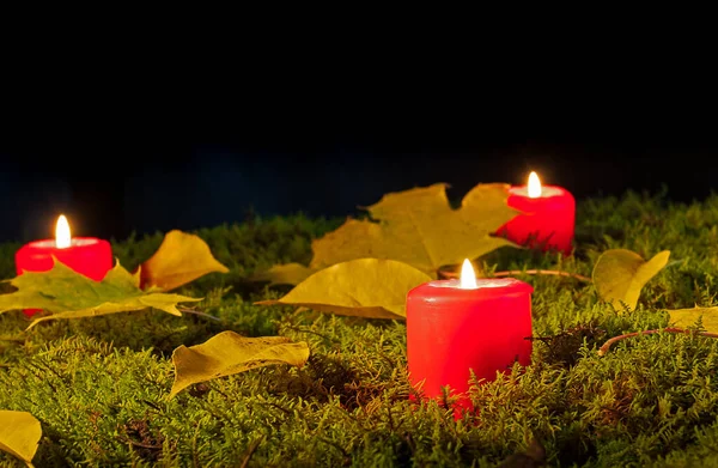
**Question:** Please check if the red pillar candle at x=466, y=332's width goes beyond 1 inch. Yes or no?
**Answer:** yes

**Question:** Quick one: the maple leaf at x=414, y=231 or the candle rim at x=462, y=293, which is farther out from the camera?
**Answer:** maple leaf

**Question:** Looking at this picture, how long is the candle rim at x=462, y=293 (inches)? Just the number.
**Answer:** 2.3

**Question:** Give an estimate of the distance between the red pillar candle at x=466, y=332 and the maple leaf at x=414, y=231. Measure in inches. Just the number.
**Answer:** 9.4

